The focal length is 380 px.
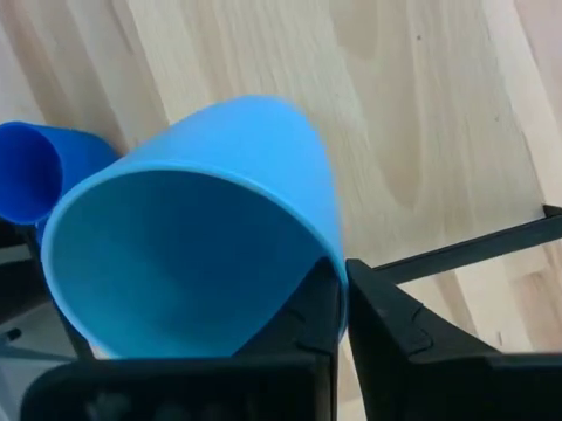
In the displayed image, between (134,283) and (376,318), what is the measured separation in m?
0.09

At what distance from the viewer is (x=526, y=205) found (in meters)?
0.20

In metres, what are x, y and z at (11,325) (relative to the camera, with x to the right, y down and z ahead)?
(-0.975, 0.419, 1.455)

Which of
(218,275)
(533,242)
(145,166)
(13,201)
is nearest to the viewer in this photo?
(145,166)

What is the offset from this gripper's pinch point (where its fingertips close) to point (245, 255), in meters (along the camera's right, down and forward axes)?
(-0.034, -0.001, 0.047)

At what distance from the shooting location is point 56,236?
9.5 centimetres

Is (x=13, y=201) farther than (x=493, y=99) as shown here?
Yes

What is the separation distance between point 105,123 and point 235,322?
0.35m

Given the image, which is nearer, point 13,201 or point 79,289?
point 79,289

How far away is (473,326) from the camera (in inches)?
13.95

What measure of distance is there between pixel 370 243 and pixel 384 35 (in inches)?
4.74

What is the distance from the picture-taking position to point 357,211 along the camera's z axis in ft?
0.74

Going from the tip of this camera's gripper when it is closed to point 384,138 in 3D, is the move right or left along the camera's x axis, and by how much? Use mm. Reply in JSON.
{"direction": "right", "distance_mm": 41}

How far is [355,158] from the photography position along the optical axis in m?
0.22

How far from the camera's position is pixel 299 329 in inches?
2.59

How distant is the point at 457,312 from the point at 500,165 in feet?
0.66

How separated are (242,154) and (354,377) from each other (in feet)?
1.18

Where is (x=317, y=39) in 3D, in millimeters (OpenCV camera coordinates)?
(22, -100, 220)

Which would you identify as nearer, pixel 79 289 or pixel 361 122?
pixel 79 289

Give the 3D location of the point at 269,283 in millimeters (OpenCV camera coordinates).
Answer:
(-4, 28, 148)

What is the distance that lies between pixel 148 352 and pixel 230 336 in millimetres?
28

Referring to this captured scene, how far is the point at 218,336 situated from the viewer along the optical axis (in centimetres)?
13.4

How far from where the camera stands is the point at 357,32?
215 millimetres

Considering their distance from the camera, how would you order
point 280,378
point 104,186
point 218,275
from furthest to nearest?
1. point 218,275
2. point 104,186
3. point 280,378

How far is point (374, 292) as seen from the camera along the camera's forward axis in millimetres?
82

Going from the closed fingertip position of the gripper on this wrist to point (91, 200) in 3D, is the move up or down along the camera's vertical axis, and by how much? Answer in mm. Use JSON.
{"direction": "up", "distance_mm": 21}

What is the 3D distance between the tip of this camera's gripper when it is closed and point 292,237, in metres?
0.04
